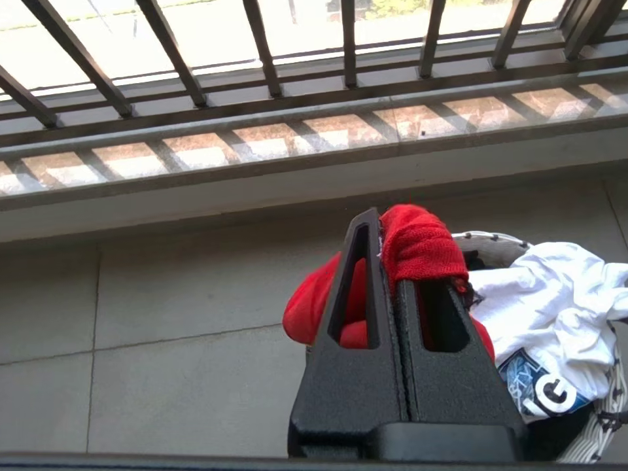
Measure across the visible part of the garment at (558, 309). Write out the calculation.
Actual size ~ 20.2 cm
Opposite edges: (532, 246), (596, 398)
Apparent size = sqrt((596 - 532)**2 + (398 - 246)**2) = 165 px
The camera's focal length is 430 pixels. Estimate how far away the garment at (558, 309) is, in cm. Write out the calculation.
Depth = focal length * actual size / apparent size = 430 * 20.2 / 165 = 52.6 cm
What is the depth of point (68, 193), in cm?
74.2
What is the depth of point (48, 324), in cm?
93.4
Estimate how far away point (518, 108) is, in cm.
74.8
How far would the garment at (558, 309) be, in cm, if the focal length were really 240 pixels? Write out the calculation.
Depth = focal length * actual size / apparent size = 240 * 20.2 / 165 = 29.4 cm
